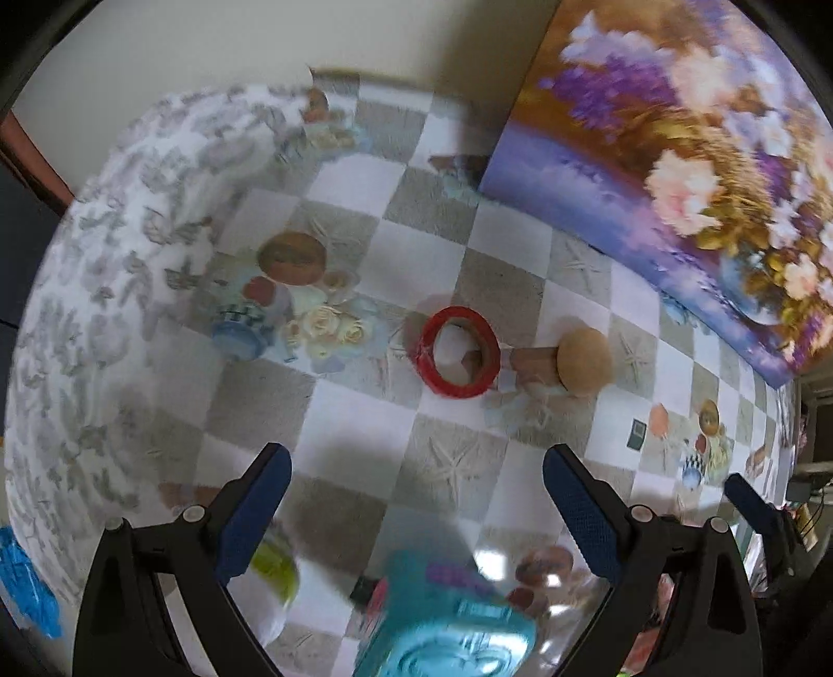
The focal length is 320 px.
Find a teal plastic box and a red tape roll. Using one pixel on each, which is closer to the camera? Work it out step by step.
Teal plastic box: at (435, 619), depth ≈ 10.3 cm
Red tape roll: at (461, 316), depth ≈ 19.9 cm
Comparison: 10.3 < 19.9
Closer to the camera: teal plastic box
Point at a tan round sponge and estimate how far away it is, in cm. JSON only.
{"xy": [582, 358], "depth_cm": 20.8}
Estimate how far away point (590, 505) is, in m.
0.08
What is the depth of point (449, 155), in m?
0.24
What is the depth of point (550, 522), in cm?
19.9
